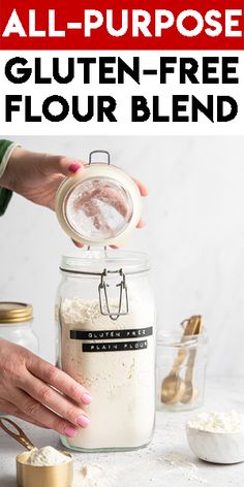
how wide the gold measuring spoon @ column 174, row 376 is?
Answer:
0.03 m
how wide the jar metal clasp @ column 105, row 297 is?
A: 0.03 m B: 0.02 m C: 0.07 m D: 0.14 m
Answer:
A
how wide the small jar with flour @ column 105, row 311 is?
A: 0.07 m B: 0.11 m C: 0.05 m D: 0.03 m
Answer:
B
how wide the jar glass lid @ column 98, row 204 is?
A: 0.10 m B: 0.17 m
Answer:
A
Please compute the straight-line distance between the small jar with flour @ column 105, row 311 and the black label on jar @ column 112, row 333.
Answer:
0.03 m
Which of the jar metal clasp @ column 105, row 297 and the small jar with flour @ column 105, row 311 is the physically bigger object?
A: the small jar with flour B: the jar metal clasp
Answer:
A
